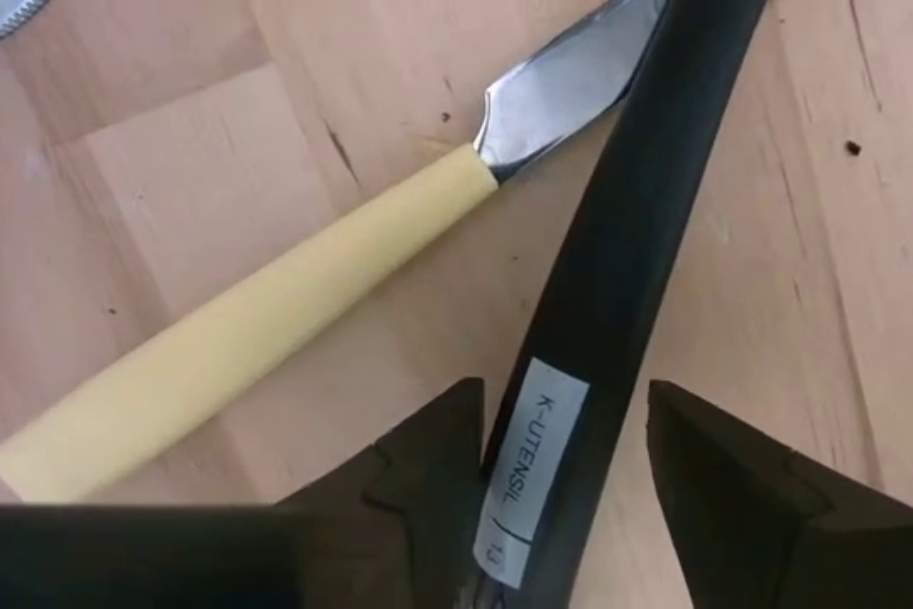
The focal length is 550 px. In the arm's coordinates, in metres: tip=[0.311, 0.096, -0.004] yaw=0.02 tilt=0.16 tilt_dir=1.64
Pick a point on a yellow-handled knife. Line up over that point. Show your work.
Yellow-handled knife: pixel (242, 345)
Going straight down, the gripper lands at: (574, 400)
Gap right in the picture ≈ -0.063 m
Gap up in the picture ≈ 0.012 m
Picture right, in the arm's axes = (cos(yaw), sin(yaw)) = (cos(0.02), sin(0.02)) = (1.000, 0.020)
Picture up, in the arm's axes = (-sin(yaw), cos(yaw)) = (-0.020, 1.000)
Move = gap right · picture right + gap up · picture up = -0.063 · (1.000, 0.020) + 0.012 · (-0.020, 1.000) = (-0.063, 0.011) m
Goal = tip + move = (0.311, 0.096) + (-0.063, 0.011) = (0.248, 0.107) m
Distance to move = √((-0.063)² + 0.011²) = 0.064 m
Lined up to begin with (within 0.02 m)? 0.064 ≥ 0.02, so no
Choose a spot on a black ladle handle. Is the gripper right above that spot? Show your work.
Black ladle handle: pixel (612, 288)
Going straight down, the gripper lands at: (574, 400)
Gap right in the picture ≈ 0.004 m
Gap up in the picture ≈ 0.026 m
Picture right, in the arm's axes = (cos(yaw), sin(yaw)) = (cos(0.02), sin(0.02)) = (1.000, 0.020)
Picture up, in the arm's axes = (-sin(yaw), cos(yaw)) = (-0.020, 1.000)
Move = gap right · picture right + gap up · picture up = 0.004 · (1.000, 0.020) + 0.026 · (-0.020, 1.000) = (0.003, 0.026) m
Goal = tip + move = (0.311, 0.096) + (0.003, 0.026) = (0.314, 0.122) m
Distance to move = √(0.003² + 0.026²) = 0.026 m
Lined up (within 0.02 m)? 0.026 ≥ 0.02, so no
